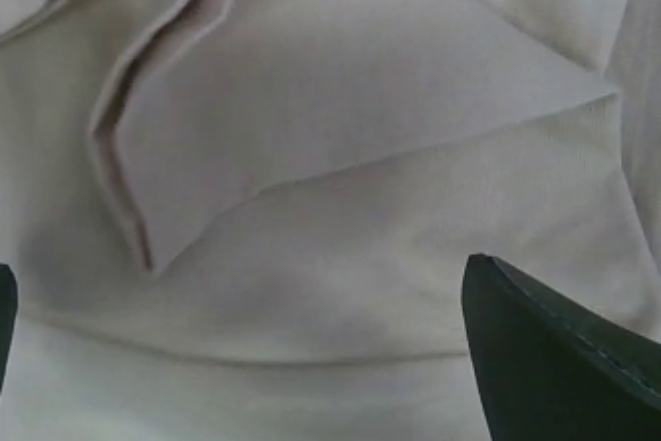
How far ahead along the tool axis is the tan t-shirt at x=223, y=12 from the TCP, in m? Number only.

0.051

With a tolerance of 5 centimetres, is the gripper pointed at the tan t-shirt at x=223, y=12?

yes

